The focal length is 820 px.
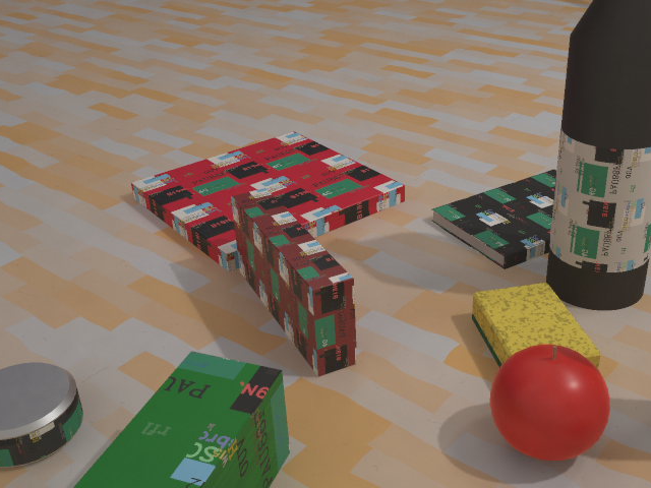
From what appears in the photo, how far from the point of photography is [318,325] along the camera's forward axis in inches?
25.06

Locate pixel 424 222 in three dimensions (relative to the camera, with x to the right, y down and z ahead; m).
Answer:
(0.107, -0.024, 0.880)

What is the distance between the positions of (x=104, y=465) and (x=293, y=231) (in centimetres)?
28.0

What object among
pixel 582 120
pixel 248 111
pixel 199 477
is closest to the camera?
pixel 199 477

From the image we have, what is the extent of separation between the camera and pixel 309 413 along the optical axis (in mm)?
624

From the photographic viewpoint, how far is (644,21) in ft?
1.980

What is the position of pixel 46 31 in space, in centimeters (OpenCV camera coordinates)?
(-56.6, -43.2, 166.6)

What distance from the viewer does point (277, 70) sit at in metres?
1.367

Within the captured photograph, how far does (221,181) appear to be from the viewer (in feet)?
3.100

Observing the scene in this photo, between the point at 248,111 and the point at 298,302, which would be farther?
the point at 248,111

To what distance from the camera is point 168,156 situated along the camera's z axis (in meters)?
1.073

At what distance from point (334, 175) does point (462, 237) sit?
7.19 inches

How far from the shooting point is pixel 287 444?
58.0 centimetres

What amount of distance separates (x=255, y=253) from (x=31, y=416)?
0.240 m

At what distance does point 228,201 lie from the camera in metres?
0.898

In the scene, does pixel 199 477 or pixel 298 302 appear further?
pixel 298 302

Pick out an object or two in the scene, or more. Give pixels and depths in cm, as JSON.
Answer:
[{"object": "book", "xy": [505, 220], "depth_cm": 84.4}, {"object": "sponge", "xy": [528, 321], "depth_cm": 66.3}, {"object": "box", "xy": [296, 281], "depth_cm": 64.8}]

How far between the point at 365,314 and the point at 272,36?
3.118ft
